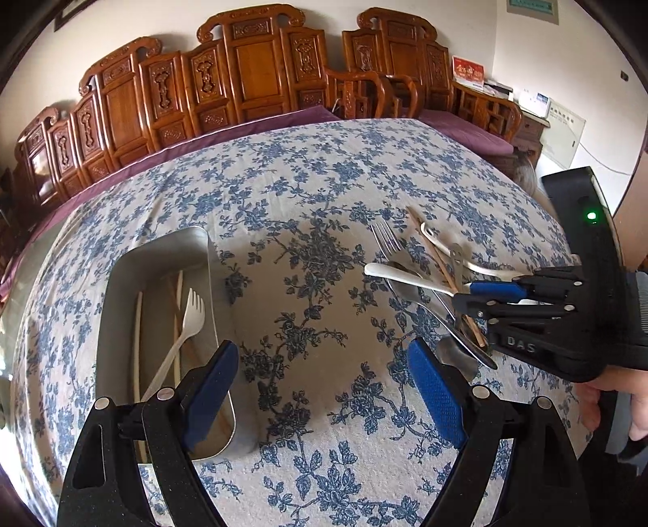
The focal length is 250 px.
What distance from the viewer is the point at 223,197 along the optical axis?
0.349m

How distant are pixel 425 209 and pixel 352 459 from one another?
1.009 feet

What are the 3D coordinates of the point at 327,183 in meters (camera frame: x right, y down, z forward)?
(0.007, -0.140, 0.359)

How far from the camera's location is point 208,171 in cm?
41.8

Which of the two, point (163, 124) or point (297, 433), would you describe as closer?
point (297, 433)

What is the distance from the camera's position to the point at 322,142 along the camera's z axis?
0.469 m

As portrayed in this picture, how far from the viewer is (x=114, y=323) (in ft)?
0.563

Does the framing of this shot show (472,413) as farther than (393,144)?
No

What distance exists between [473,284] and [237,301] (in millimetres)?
224

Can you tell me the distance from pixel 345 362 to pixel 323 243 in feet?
0.447

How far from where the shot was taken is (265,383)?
0.597 ft

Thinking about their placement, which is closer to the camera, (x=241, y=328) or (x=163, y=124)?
(x=241, y=328)

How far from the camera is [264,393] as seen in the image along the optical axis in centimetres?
17.7

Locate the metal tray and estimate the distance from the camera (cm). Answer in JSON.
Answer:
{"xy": [161, 259], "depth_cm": 23.3}

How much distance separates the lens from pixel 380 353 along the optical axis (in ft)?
0.640

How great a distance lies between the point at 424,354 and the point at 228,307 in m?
0.177

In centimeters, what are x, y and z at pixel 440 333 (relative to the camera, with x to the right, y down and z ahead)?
(10.5, 5.1, 20.3)

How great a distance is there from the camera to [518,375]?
16.7 centimetres
